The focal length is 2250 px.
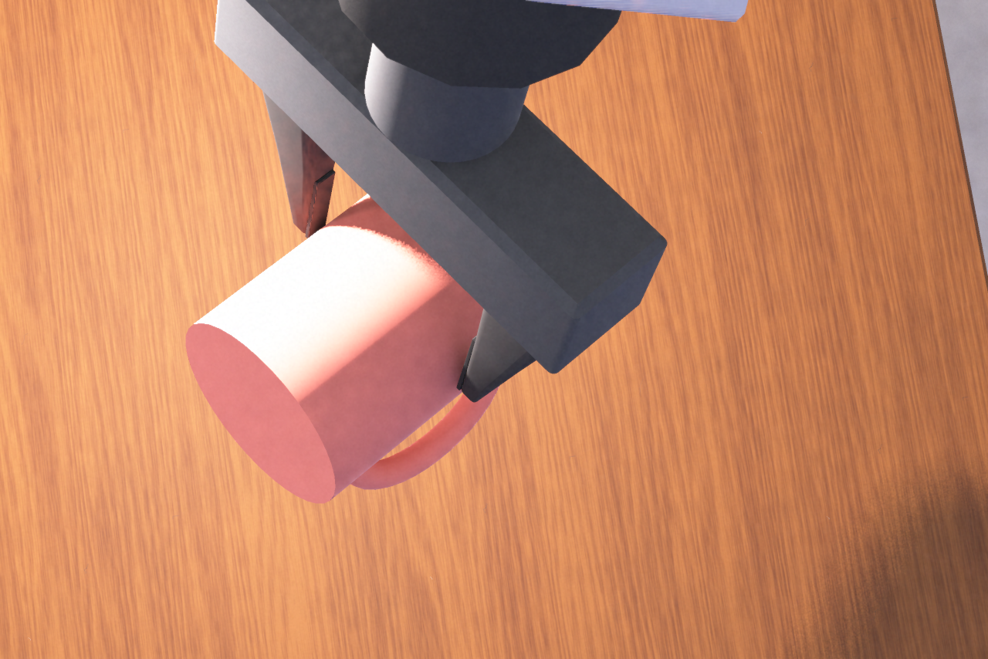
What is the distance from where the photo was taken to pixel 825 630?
98.6 cm

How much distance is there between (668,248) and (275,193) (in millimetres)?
179

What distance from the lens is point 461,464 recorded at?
3.269ft

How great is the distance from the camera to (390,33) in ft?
1.781

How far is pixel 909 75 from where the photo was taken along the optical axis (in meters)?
1.027

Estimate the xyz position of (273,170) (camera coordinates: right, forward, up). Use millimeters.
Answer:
(-99, 1018, 72)

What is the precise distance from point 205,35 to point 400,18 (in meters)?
0.508

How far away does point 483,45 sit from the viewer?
536mm

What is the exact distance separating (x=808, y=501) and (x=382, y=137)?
1.407ft

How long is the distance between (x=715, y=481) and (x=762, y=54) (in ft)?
0.645

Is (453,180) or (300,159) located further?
(300,159)

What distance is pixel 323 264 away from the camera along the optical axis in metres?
0.706

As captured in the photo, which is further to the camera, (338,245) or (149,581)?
(149,581)

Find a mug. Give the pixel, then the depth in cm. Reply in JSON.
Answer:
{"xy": [341, 359], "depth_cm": 69.0}

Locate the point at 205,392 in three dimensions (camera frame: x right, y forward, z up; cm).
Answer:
(-9.4, 73.9, -2.1)

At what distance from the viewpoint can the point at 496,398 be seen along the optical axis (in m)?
1.001

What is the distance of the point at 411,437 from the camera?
998mm

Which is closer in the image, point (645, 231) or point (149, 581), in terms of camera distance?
point (645, 231)
